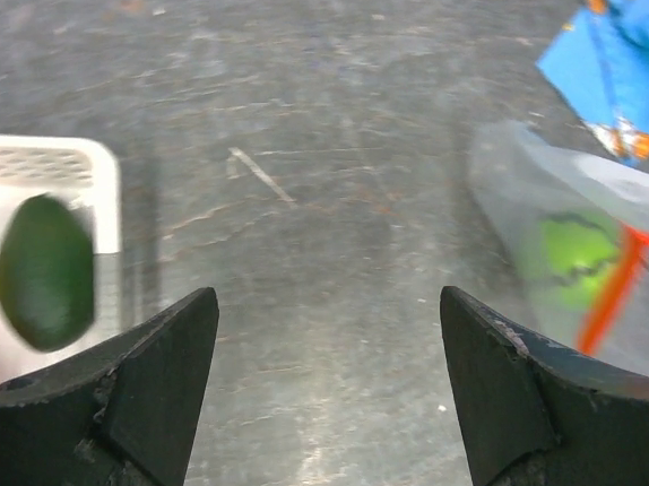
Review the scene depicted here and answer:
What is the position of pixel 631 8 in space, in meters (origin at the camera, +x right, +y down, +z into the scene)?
(0.331, -0.253, 0.463)

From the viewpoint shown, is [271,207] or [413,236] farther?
[413,236]

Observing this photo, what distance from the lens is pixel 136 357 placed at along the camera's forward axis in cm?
9.0

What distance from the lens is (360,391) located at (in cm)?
36.6

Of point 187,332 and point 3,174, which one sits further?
point 3,174

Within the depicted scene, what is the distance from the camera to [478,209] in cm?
41.5

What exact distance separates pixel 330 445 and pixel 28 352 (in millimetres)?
231

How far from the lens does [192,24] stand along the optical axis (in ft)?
1.16

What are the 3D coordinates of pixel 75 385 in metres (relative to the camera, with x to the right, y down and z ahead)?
(-0.042, 0.024, 0.074)

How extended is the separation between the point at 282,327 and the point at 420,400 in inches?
5.46

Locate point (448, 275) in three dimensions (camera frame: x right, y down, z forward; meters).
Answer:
(0.112, 0.029, 0.399)

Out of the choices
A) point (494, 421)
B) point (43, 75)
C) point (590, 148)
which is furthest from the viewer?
point (590, 148)

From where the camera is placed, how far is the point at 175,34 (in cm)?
34.8

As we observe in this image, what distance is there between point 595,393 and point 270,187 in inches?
12.42

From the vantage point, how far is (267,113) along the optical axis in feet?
1.20

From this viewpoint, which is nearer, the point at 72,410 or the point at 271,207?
the point at 72,410

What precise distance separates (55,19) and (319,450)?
0.38 m

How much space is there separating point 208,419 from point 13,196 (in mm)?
211

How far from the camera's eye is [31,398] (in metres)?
0.07

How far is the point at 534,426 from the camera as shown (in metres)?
0.08

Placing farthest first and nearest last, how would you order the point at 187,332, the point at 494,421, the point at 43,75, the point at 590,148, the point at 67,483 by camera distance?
the point at 590,148 > the point at 43,75 > the point at 187,332 > the point at 494,421 > the point at 67,483

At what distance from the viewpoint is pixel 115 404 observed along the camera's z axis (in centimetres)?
8.0

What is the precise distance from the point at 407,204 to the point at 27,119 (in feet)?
0.99
